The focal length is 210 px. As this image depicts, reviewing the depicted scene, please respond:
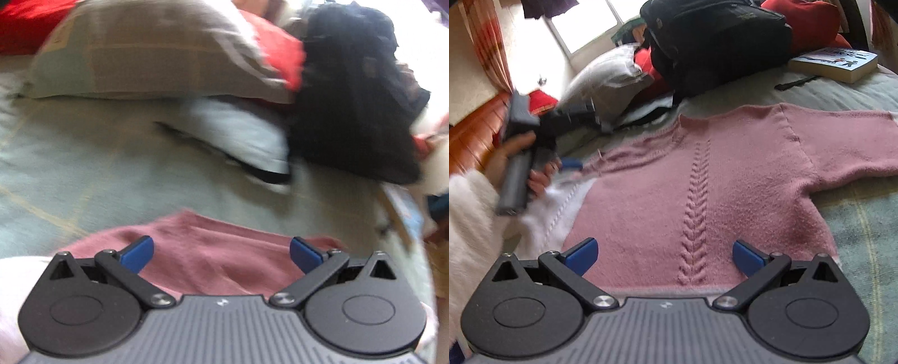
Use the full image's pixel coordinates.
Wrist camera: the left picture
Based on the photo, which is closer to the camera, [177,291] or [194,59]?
[177,291]

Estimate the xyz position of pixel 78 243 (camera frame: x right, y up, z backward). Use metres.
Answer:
(-0.114, -0.044, -0.133)

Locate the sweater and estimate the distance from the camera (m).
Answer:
[210,235], 0.183 m

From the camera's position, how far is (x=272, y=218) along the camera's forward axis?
238mm

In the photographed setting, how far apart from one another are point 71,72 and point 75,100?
0.047 m

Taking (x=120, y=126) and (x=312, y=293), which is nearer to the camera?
(x=312, y=293)

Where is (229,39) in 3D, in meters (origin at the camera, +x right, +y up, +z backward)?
(0.010, 0.227, -0.258)

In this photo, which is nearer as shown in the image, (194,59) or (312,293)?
(312,293)

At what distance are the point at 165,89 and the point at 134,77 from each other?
5.0 cm

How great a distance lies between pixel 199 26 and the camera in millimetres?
239

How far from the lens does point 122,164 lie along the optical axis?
0.205 m

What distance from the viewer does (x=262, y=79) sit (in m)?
0.279

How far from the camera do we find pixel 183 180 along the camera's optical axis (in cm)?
22.4

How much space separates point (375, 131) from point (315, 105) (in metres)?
0.103

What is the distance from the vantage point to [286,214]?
25.2 centimetres

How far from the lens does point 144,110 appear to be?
268 mm

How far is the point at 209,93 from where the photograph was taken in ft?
0.964

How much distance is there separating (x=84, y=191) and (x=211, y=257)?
13.6 centimetres
